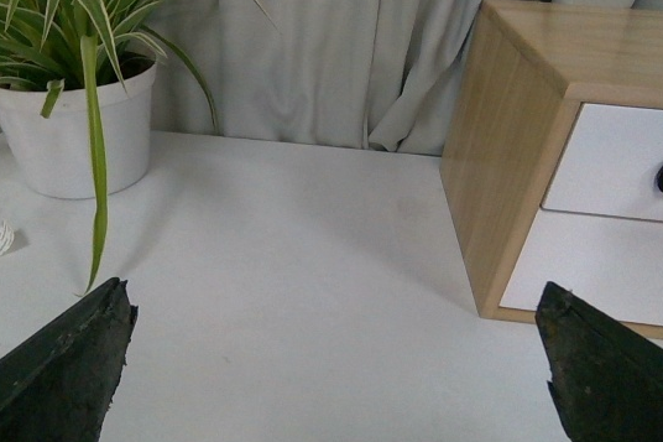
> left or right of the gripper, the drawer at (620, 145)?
Right.
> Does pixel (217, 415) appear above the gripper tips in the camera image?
No.
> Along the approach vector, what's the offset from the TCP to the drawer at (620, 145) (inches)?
8.5 in.
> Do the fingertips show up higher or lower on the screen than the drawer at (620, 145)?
Lower.
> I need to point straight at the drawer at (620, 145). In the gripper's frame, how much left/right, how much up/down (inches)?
8.3 in to the right and 2.2 in down.
